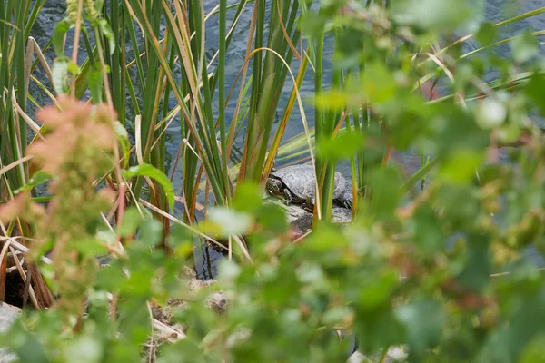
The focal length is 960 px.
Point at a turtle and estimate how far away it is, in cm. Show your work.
Location: (305, 186)
Opposite edges: (267, 180), (351, 194)
Apparent size = √((351 - 267)² + (194 - 180)²) = 85 px
Actual size ≈ 19.3 cm
Depth = focal length · actual size / apparent size = 960 · 19.3 / 85 = 218.0 cm
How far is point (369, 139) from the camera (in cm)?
89.6
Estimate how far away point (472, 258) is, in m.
0.891
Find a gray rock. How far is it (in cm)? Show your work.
Location: (307, 217)
Opposite edges: (288, 218), (351, 215)
Apparent size = √((351 - 288)² + (218 - 215)²) = 63 px
Actual size ≈ 13.6 cm
Depth = focal length · actual size / apparent size = 960 · 13.6 / 63 = 207.2 cm
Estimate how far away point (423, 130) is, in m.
0.890
